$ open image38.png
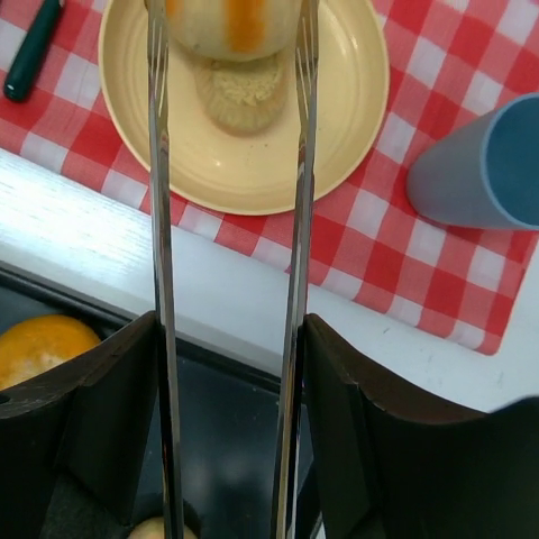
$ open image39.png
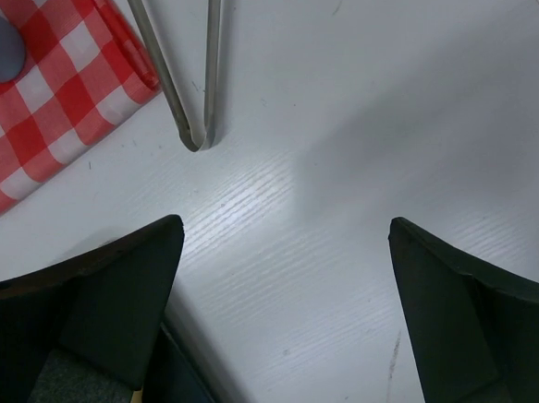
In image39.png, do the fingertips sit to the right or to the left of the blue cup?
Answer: right
